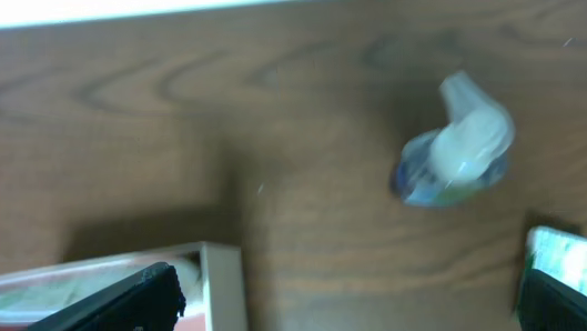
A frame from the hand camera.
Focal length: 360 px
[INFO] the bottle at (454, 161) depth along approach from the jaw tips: 16 cm
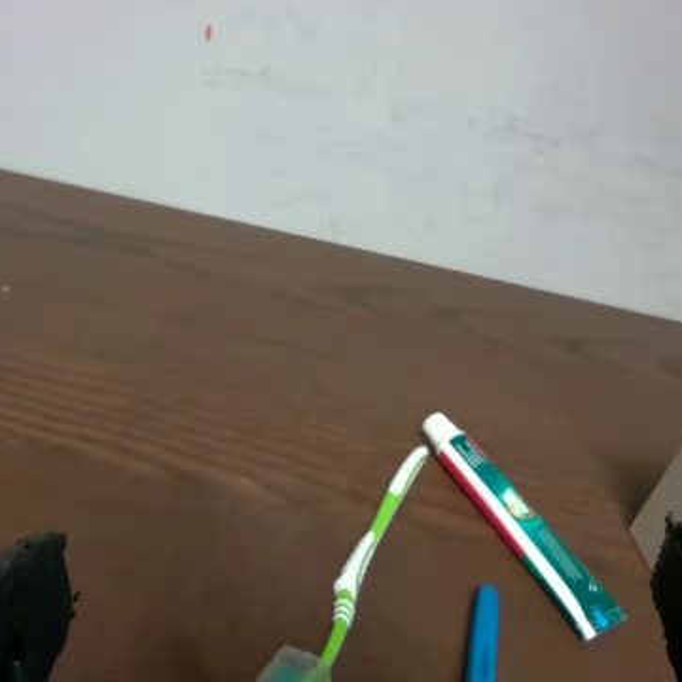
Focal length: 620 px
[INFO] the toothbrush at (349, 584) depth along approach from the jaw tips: 13 cm
